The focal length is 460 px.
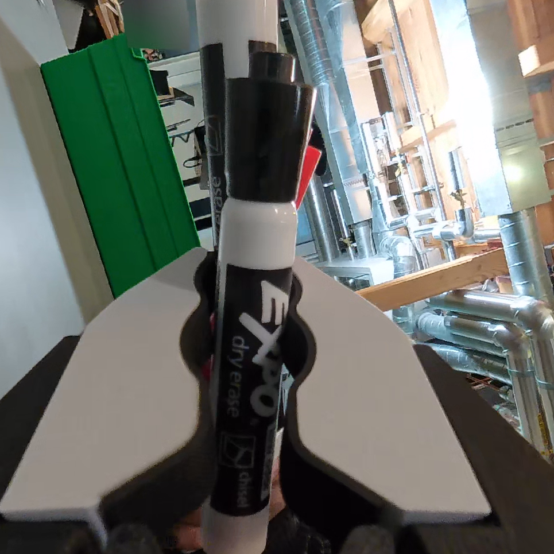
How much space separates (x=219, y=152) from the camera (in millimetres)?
113

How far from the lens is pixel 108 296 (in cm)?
44.9

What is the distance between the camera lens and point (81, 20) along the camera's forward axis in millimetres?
2932

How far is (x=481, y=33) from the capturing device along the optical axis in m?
2.69

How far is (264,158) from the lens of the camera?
0.09 meters

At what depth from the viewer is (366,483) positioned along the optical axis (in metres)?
0.07

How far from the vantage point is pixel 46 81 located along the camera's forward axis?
0.46m

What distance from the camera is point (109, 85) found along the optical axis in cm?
46.0

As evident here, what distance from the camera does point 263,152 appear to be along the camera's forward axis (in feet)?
0.30
